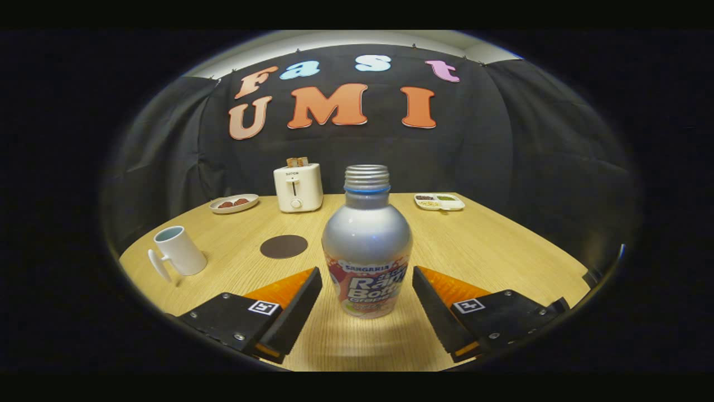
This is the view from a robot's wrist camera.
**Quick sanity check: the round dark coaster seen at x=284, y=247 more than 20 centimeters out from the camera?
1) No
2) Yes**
2

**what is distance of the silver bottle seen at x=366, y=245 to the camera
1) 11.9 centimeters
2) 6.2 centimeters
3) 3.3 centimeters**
1

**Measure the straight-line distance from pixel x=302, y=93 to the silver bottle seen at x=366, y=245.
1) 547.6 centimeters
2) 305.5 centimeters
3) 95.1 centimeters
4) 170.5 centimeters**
3

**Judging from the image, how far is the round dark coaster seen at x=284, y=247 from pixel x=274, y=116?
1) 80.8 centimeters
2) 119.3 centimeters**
1

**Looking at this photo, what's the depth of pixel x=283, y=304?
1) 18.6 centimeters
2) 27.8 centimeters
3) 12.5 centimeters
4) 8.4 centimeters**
4

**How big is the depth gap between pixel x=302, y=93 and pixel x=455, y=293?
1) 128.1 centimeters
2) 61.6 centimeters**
2

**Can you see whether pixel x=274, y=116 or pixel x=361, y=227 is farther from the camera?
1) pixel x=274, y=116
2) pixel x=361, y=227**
1

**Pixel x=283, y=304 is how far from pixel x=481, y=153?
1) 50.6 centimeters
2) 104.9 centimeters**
2

